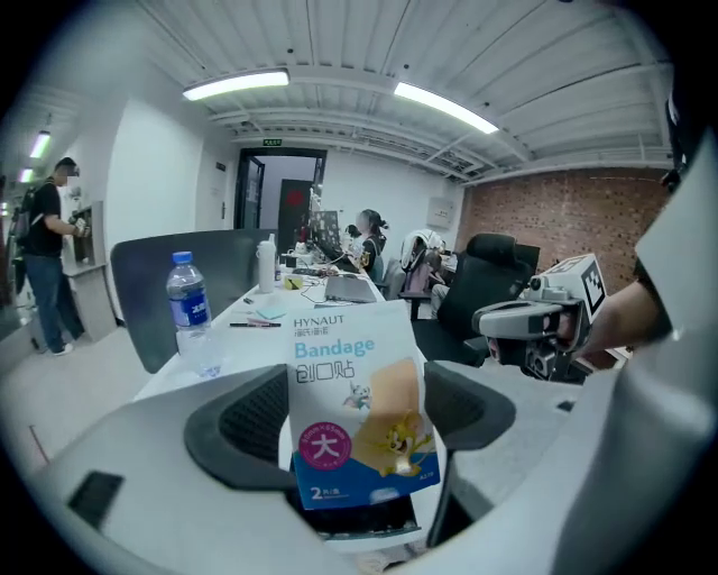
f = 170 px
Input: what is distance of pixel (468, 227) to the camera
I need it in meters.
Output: 3.483 m from the camera.
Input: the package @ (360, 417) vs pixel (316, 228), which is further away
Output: Farther: pixel (316, 228)
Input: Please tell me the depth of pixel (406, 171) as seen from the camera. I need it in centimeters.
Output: Estimated at 324.1 cm.
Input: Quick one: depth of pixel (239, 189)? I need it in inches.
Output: 110.7 in from the camera.
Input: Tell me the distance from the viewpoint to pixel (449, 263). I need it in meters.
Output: Estimated at 3.091 m.
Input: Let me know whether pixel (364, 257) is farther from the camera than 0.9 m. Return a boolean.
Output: True
